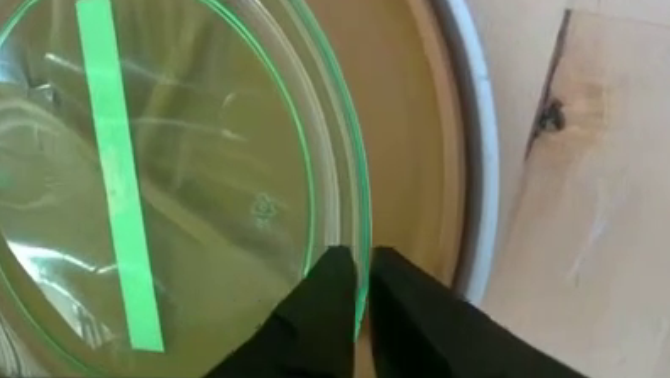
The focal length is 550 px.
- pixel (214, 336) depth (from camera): 5.8 inches.
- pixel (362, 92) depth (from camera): 5.2 inches.
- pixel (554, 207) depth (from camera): 5.7 inches.
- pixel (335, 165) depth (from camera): 5.4 inches.
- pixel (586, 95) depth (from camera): 5.6 inches.
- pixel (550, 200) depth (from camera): 5.7 inches.
